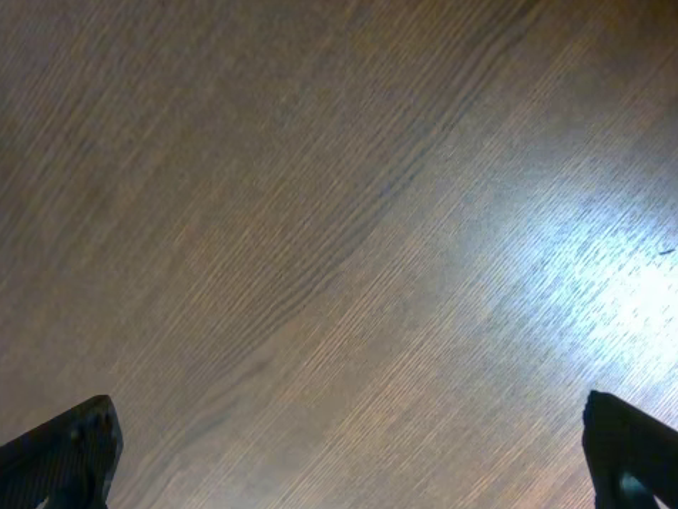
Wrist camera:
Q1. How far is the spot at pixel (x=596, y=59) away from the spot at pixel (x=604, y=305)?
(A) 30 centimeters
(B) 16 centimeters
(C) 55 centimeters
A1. B

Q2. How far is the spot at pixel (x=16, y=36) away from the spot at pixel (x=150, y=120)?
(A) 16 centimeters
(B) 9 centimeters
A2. B

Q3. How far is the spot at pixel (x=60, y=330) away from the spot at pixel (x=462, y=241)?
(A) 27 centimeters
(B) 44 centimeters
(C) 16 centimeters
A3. A

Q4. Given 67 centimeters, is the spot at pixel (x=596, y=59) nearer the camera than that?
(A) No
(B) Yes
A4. B

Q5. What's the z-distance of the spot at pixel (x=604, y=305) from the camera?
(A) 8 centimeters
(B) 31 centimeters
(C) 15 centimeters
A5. B

